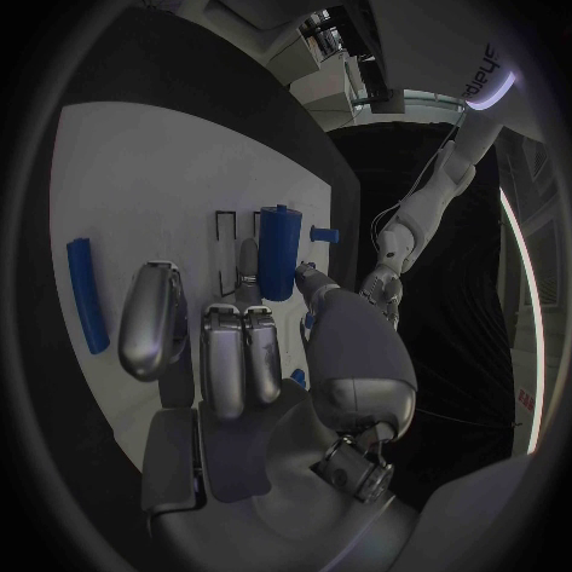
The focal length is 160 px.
The distance separating the surface at (248, 232) and the surface at (371, 144) is roughly 139.6 centimetres.
Of the surface at (248, 232) and the surface at (200, 244), the one farther from the camera is the surface at (248, 232).
The distance from the camera to the surface at (317, 256) is 28.4 centimetres.
